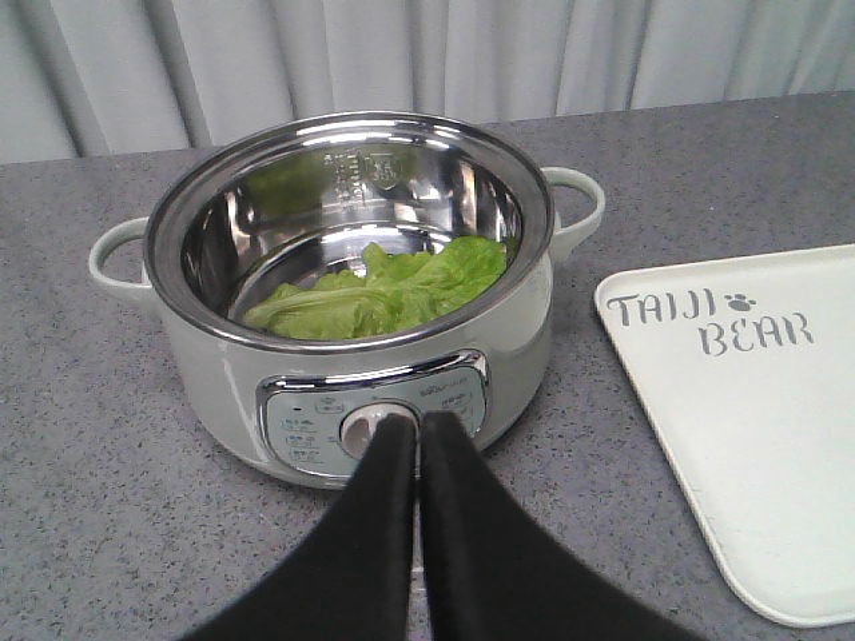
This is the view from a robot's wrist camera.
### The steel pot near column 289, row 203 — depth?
0.475 m

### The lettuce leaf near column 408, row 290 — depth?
0.417 m

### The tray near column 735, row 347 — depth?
0.464 m

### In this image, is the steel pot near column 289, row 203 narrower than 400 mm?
yes

